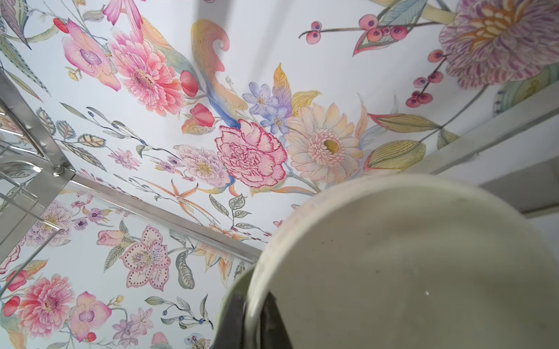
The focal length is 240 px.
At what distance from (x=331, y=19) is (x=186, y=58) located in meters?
0.172

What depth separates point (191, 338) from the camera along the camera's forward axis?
641 mm

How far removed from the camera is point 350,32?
0.219 meters

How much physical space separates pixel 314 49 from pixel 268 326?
23.1cm

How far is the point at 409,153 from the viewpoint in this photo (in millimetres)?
297

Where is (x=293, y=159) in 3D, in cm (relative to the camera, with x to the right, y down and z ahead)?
(1.8, -2.2, 36.9)

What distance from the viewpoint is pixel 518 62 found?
206mm

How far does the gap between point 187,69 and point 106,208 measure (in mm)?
612

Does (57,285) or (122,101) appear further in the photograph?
(57,285)

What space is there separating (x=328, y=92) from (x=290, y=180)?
0.177 m

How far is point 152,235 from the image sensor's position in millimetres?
697

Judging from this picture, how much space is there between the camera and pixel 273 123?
32.4cm

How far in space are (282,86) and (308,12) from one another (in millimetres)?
78

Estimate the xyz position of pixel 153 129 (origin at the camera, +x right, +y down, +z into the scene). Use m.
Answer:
(-0.231, -0.076, 0.402)

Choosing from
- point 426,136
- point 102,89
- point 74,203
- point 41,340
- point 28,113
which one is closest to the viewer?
point 28,113

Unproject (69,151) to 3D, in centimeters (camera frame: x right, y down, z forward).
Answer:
(-55.6, -5.7, 55.7)

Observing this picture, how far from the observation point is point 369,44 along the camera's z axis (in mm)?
223

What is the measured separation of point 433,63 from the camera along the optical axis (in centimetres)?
22.2

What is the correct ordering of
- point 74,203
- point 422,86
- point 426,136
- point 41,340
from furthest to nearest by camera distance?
point 74,203, point 41,340, point 426,136, point 422,86

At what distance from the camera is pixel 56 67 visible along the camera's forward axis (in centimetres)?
33.4

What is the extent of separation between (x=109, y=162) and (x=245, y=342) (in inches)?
25.15

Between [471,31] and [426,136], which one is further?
[426,136]

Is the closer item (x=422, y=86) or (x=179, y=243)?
(x=422, y=86)
